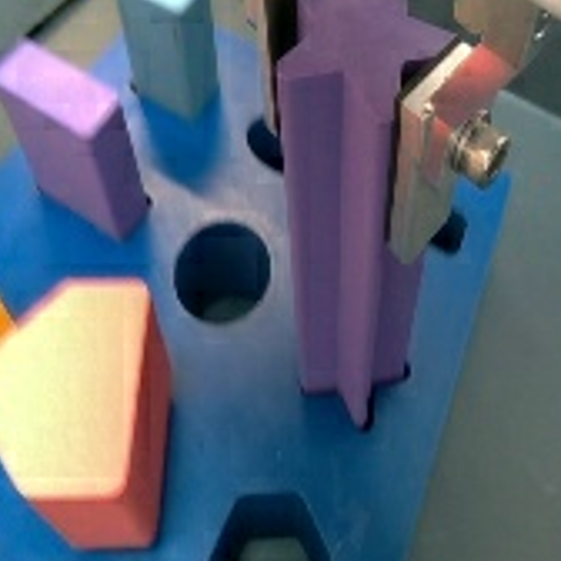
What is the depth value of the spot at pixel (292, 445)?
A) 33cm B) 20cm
B
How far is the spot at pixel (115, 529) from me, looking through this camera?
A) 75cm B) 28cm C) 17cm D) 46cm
C
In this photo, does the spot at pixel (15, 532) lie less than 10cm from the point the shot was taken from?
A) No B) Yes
A
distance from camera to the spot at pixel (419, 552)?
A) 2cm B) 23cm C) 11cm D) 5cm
B
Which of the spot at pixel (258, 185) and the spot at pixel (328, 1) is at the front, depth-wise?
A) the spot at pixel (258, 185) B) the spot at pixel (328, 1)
B
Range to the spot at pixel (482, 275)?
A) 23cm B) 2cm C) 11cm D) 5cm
A
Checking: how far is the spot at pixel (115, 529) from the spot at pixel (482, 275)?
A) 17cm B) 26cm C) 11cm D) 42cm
A
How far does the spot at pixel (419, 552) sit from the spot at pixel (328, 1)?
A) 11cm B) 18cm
B
